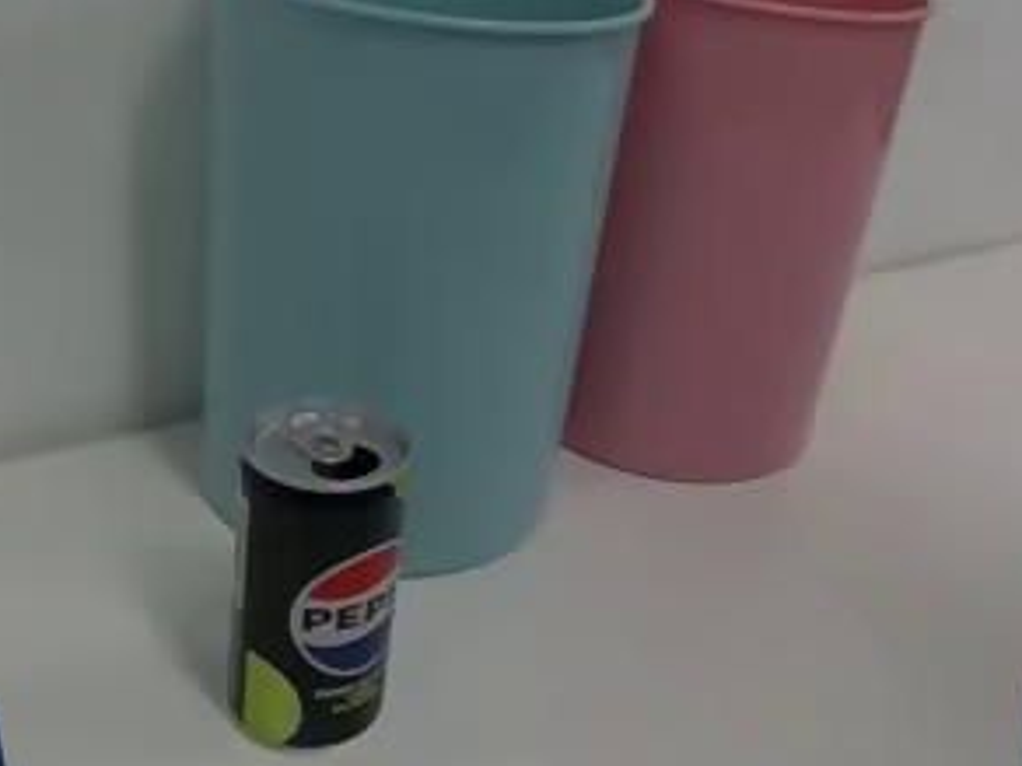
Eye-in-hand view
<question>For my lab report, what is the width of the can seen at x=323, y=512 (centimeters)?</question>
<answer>5.1 centimeters</answer>
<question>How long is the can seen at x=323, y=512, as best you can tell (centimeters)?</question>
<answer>11.0 centimeters</answer>
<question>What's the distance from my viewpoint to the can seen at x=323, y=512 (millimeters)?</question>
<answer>404 millimeters</answer>
